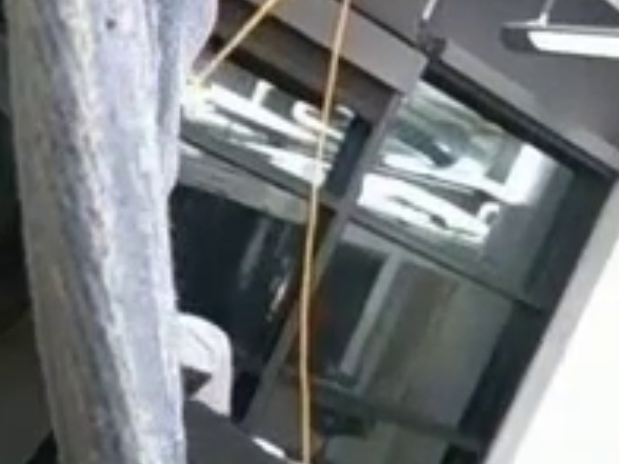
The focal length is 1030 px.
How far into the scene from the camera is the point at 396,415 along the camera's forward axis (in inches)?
221.01

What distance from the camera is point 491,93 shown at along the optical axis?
544.6 centimetres

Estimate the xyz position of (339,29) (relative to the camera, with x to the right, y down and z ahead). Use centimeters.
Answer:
(10.9, -91.2, 482.1)

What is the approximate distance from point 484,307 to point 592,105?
3.862 feet

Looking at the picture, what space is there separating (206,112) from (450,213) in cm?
155.9

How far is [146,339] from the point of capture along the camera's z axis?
0.076 meters

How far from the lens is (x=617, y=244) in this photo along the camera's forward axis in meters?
5.945

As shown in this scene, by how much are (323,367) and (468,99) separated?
1.525 meters

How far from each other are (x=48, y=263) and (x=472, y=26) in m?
5.375

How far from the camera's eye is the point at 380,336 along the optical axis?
17.855 feet

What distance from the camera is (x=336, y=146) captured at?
499.9cm

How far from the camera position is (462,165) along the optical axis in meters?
5.530

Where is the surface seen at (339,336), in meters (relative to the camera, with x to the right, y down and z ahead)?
(0.124, 0.523, 5.286)

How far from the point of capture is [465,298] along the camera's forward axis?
5.745m

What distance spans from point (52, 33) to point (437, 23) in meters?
5.228

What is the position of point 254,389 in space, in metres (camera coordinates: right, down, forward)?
(-0.271, 0.740, 4.853)

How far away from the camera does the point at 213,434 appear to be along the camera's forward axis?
9.4cm
